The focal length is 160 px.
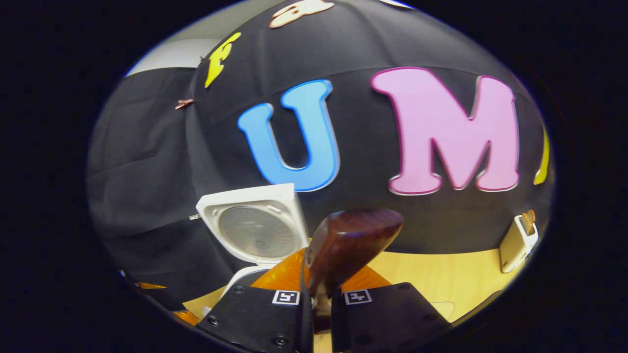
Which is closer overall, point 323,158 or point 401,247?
point 323,158

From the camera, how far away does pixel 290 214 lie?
26.3 centimetres

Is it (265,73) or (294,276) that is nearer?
(294,276)

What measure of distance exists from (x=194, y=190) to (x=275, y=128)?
570 mm

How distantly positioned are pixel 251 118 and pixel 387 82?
1.149 feet

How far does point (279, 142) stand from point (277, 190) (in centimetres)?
19.0

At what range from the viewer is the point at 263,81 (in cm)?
30.9

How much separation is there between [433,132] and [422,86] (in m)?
0.099

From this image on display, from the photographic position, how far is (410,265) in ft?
1.305

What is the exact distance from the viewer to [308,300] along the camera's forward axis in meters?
0.064

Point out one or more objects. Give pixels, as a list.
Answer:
- chopstick holder [517,242]

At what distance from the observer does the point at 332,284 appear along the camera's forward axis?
6.6 cm

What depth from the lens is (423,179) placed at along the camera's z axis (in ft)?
0.891

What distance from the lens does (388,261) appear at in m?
0.460

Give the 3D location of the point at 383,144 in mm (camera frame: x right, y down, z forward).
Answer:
(135, -81, 283)

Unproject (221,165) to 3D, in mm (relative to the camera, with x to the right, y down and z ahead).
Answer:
(-373, -70, 544)

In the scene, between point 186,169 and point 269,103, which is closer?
point 269,103

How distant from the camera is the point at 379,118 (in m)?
0.261
